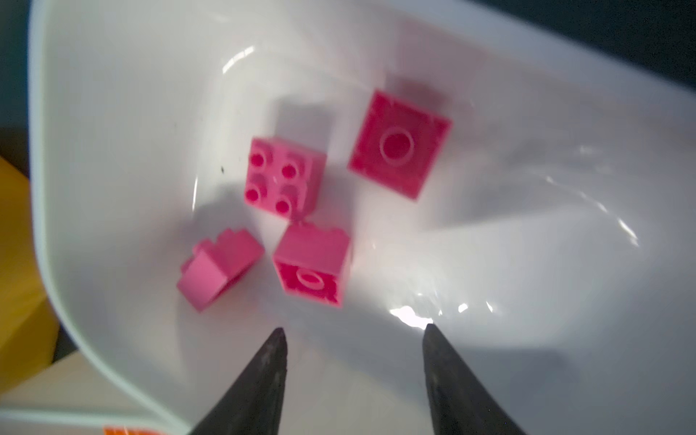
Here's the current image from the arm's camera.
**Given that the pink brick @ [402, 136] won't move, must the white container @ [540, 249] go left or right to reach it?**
Left

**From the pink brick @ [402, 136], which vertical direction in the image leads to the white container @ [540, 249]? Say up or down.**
Down

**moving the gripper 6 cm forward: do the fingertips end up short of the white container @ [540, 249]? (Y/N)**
N

